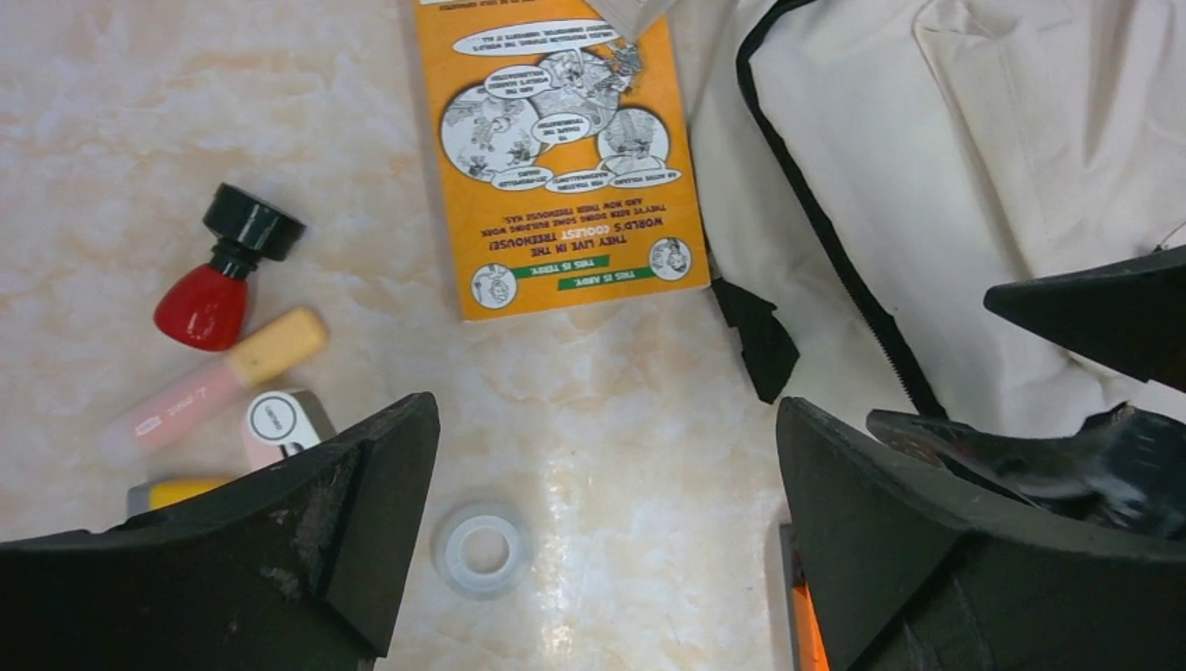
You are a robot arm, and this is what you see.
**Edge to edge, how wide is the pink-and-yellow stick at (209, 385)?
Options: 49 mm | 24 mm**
24 mm

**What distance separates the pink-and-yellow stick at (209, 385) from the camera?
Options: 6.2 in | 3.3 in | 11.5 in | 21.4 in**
11.5 in

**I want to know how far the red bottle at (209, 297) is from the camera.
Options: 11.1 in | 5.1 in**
11.1 in

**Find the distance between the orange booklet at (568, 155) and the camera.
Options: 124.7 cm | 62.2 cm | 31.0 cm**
31.0 cm

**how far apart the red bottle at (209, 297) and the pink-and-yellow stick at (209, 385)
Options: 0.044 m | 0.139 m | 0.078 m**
0.044 m

